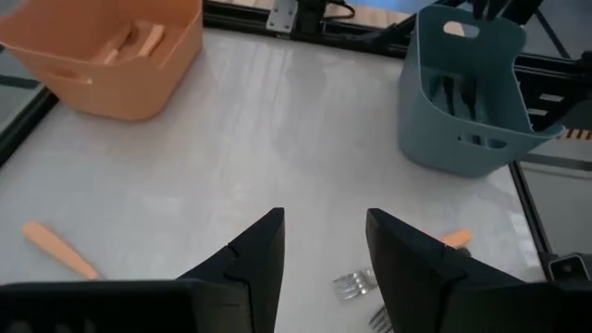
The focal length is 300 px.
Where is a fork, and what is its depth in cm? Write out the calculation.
Pixel: (352, 286)
Endpoints: (351, 273), (358, 295)
Size in the image = √((358 - 351)² + (295 - 273)²) = 23 px
Physical size ≈ 2.7 cm
Depth = focal length × physical size / size in the image = 300 × 2.7 / 23 = 35.2 cm
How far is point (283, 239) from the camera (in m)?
0.094
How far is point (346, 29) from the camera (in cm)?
63.2
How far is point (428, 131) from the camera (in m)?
0.407
